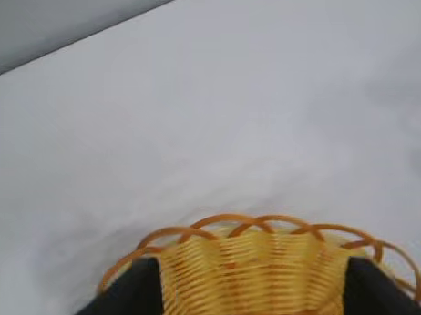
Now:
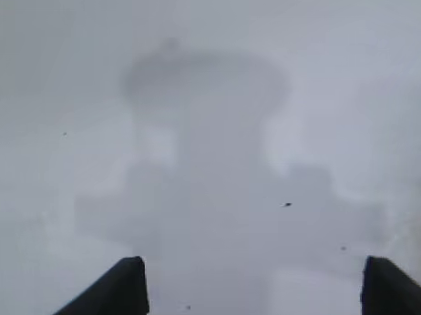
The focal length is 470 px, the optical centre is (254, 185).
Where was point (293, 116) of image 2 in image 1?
[252, 201]
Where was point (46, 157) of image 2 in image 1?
[18, 290]
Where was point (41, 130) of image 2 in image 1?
[11, 265]
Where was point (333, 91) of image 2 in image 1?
[279, 174]
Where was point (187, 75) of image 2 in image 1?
[150, 185]
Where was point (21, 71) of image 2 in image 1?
out of view
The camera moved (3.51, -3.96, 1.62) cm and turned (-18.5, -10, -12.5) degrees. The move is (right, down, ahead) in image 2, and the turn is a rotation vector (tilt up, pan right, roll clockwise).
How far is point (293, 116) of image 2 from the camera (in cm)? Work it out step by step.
Same point in image 1: (252, 201)
Lens distortion: small
With the camera's turn undone = (252, 201) rotated by (18.5, 10, 12.5) degrees = (350, 54)
Parallax in y = 54 - 116 = -62 px
Pixels from centre = 54 - 185 = -131 px
Depth = (focal length × move down - pixels from centre × move ahead) / parallax = (470 × (-3.96) - (-131) × 1.62) / (-62) = (-1861.2 - (-212.22)) / (-62) = -1648.98 / (-62) = 26.6 cm
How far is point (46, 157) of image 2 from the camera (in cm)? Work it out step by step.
Same point in image 1: (18, 290)
Lens distortion: small
With the camera's turn undone = (18, 290) rotated by (18.5, 10, 12.5) degrees = (114, 94)
Parallax in x = 114 - 46 = 68 px
Pixels from centre = 114 - 254 = -140 px
Depth = (focal length × move right - pixels from centre × move ahead) / parallax = (470 × 3.51 - (-140) × 1.62) / 68 = (1649.7 - (-226.8)) / 68 = 1876.5 / 68 = 27.6 cm
